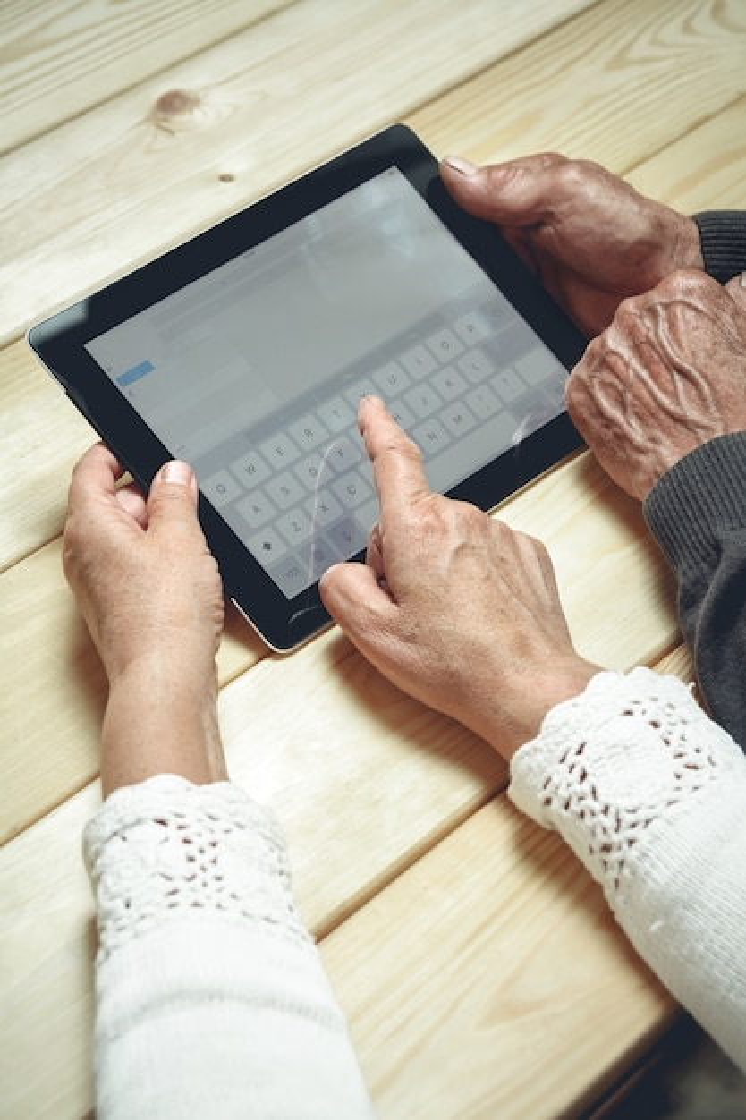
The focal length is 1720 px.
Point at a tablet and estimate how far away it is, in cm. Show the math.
Pixel: (308, 362)
Edge pixels: (99, 432), (550, 303)
Size in pixels = √((550 - 99)² + (432 - 303)²) = 469 px
Actual size ≈ 23.5 cm
Depth = focal length · actual size / size in pixels = 1720 · 23.5 / 469 = 86.2 cm
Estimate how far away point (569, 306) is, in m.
0.938
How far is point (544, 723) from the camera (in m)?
0.775
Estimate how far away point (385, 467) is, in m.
0.842
